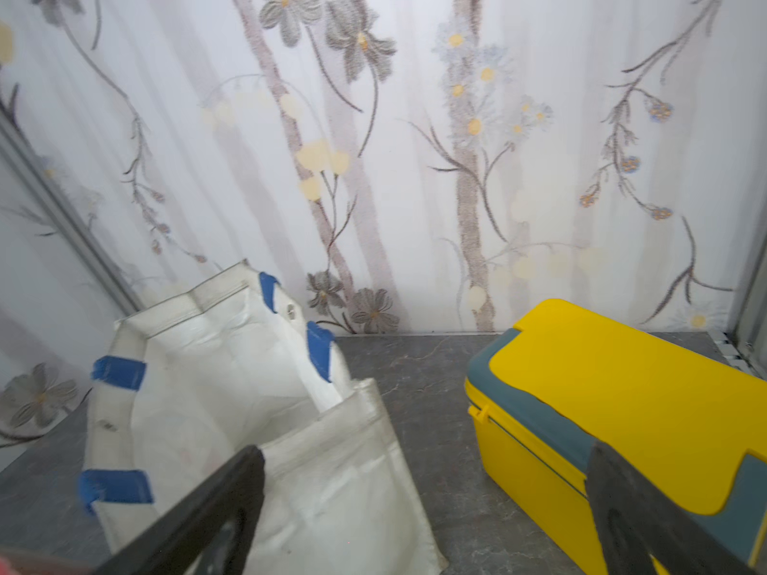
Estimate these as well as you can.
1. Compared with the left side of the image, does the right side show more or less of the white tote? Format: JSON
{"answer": "less"}
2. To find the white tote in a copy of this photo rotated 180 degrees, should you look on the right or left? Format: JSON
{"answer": "right"}
